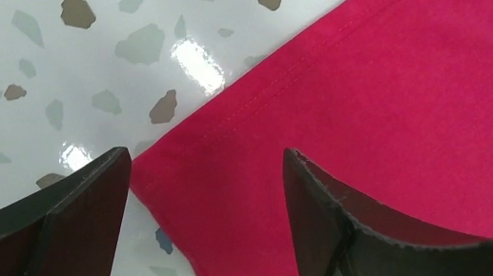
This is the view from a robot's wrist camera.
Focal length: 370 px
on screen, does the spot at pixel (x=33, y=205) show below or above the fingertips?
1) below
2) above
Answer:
1)
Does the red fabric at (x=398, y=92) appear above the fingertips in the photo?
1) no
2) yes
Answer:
2)
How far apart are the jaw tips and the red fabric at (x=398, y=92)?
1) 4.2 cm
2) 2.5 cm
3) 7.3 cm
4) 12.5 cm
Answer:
4)
